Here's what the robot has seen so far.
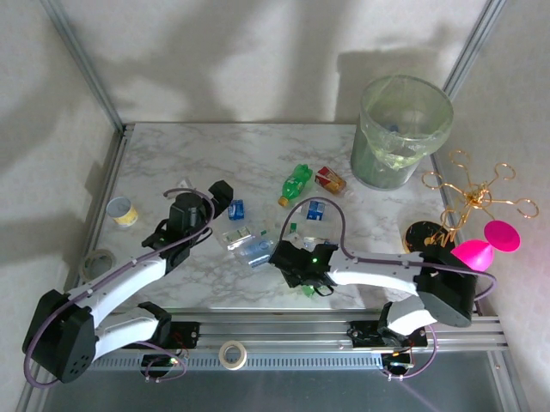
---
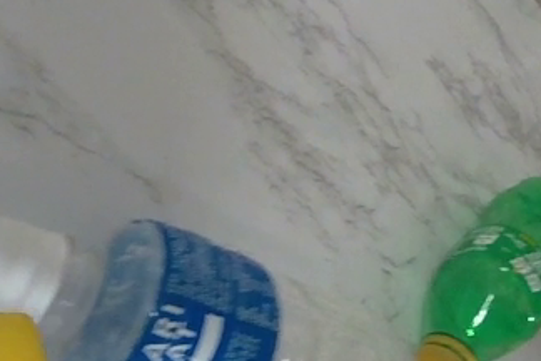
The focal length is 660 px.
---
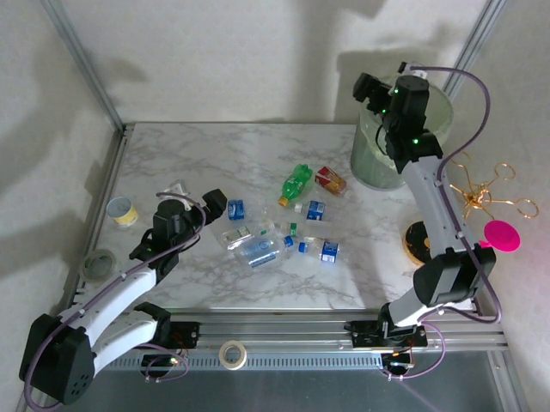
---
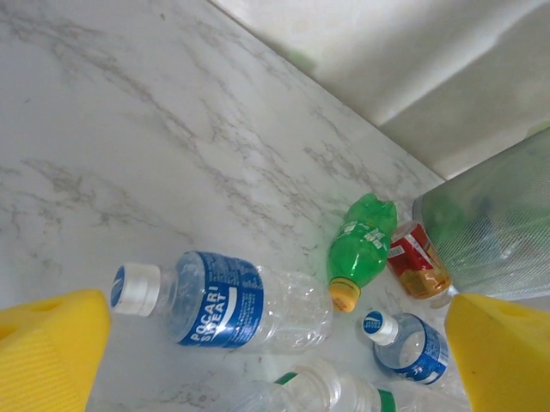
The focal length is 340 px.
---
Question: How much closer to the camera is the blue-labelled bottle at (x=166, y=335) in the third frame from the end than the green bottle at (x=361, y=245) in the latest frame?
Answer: 16.9 centimetres

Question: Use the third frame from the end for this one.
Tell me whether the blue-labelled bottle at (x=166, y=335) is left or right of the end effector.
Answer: Left

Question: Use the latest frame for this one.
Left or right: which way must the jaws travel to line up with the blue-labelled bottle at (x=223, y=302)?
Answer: Left

